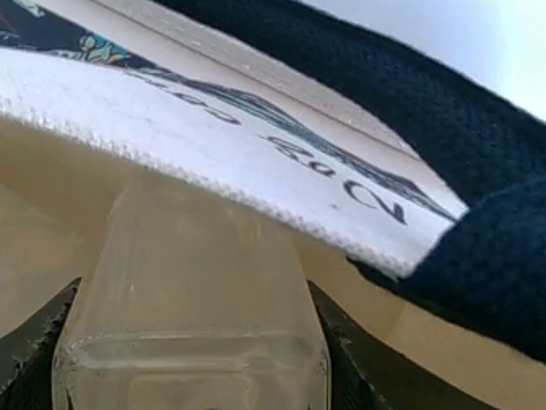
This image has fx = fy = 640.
> Estimate how far from the lens pixel x=56, y=384 is. Use cm. Tell me briefly.
9.4 cm from the camera.
> Estimate how far from the lens pixel x=223, y=373 is. Use cm. Tell me briefly.
9.5 cm from the camera.
> Estimate how far from the lens pixel x=444, y=20 is. Use cm. Tell me briefly.
29.8 cm from the camera.
> Estimate how far from the lens pixel x=314, y=409 is. Use cm. Tell me briefly.
10.2 cm from the camera.
> Estimate how far from the lens pixel x=372, y=26 is. Use cm. Tell me briefly.
30.1 cm from the camera.
> Estimate how far from the lens pixel x=80, y=337 is. Use cm. Tell me briefly.
9.5 cm from the camera.
> What's the camera's distance to pixel x=387, y=366 in cm? Tell me briefly.
It's roughly 9.7 cm from the lens.
